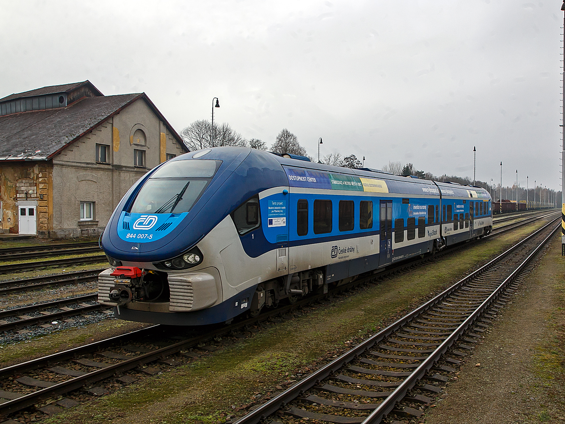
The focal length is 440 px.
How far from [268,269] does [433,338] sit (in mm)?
3320

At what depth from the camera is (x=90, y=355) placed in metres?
6.86

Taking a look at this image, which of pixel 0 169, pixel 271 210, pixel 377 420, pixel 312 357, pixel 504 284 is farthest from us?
pixel 0 169

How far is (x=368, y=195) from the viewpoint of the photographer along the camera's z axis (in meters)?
12.6

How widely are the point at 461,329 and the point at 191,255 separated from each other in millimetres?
5416

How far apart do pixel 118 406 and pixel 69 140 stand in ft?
84.7

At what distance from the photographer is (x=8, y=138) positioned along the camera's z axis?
102 ft

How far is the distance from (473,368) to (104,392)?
17.7ft

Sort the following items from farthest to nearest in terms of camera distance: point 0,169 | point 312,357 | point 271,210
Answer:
point 0,169 → point 271,210 → point 312,357

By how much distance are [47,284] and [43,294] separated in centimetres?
92

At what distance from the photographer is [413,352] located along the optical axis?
291 inches

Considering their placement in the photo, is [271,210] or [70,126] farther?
[70,126]

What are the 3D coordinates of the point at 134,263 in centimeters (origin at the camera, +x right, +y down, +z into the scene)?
(-237, 83, 701)

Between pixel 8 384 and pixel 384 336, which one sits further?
pixel 384 336

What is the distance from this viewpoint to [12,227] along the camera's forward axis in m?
27.6

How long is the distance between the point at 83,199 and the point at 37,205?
8.97ft

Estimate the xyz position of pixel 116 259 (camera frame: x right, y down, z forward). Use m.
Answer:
(-2.71, 0.77, 7.13)

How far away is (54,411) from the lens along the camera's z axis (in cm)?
505

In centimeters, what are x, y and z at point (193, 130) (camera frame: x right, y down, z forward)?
(-1470, -1345, 7200)

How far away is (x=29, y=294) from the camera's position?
11.5 metres

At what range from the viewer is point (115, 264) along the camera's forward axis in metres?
7.30

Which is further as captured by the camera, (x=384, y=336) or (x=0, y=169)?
(x=0, y=169)

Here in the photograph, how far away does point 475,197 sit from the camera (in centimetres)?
2545
